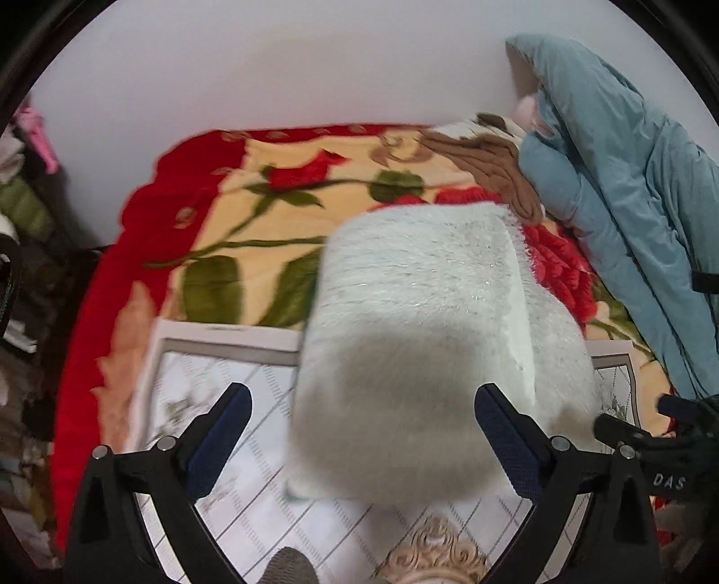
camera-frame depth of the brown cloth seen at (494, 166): 510 mm.
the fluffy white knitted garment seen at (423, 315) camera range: 204 mm.
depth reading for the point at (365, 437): 172 mm.
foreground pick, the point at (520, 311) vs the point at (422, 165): The point at (520, 311).
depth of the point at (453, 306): 203 mm.
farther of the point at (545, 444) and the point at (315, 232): The point at (315, 232).
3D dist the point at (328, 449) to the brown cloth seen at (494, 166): 620 mm.
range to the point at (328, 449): 176 mm.
